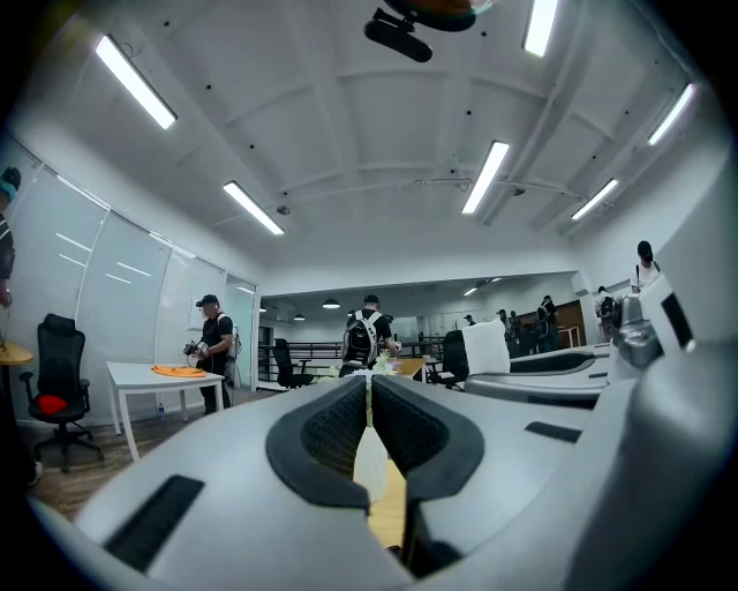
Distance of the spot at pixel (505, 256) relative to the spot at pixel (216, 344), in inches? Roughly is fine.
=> 217 inches
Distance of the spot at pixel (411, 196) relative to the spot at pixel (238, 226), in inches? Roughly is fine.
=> 145 inches
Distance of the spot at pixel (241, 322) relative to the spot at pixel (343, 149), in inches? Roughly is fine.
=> 150 inches
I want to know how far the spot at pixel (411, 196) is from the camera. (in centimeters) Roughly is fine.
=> 321 centimeters
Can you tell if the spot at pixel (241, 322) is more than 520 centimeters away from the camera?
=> No
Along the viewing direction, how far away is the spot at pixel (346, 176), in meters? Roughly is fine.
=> 2.71 meters
